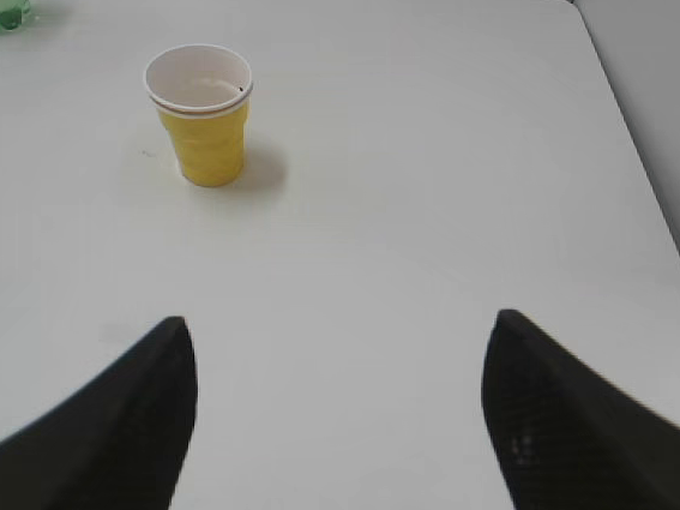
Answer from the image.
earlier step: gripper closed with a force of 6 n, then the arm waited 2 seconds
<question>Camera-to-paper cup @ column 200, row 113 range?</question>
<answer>Approximately 372 millimeters.</answer>
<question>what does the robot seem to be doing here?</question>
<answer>it looks like it's getting ready to pick up a cup from the table.</answer>
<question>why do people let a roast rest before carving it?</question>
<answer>resting helps the meat hold on to its juices when it's cut.</answer>
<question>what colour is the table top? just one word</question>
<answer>white</answer>
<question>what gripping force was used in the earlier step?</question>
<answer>6 n</answer>
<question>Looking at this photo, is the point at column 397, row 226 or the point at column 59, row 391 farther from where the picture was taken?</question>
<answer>The point at column 397, row 226.</answer>
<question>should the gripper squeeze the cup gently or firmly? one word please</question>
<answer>gently</answer>
